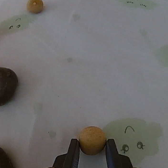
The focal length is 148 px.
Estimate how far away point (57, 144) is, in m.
0.13
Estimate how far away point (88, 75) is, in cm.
14.9
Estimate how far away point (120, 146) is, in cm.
12.8
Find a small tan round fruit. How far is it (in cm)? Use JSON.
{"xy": [91, 140], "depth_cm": 10.9}
